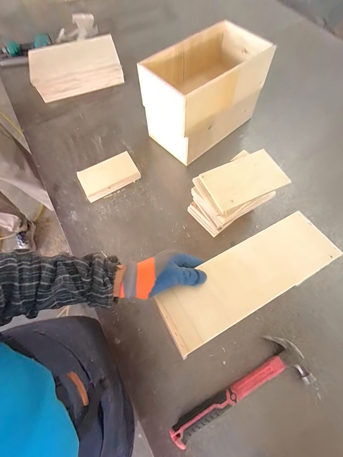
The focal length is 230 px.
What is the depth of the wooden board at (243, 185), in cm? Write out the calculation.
Edge pixels: (210, 197), (278, 165)
Physical size ≈ 17.8 cm
Apparent size = √((278 - 210)² + (197 - 165)²) = 75 px
Depth = focal length · physical size / apparent size = 230 · 17.8 / 75 = 54.6 cm
